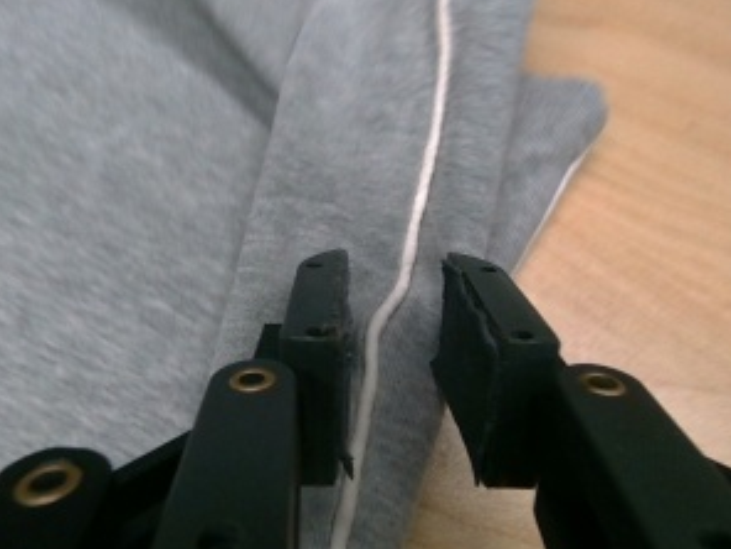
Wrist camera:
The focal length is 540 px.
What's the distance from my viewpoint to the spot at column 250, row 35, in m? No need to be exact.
0.15 m
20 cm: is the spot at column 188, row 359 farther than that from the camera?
nope
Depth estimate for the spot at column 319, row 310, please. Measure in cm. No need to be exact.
8 cm
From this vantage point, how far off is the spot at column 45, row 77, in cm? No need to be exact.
13 cm
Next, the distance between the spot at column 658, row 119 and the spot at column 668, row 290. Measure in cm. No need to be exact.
5 cm
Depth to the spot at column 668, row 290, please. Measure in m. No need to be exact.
0.13 m
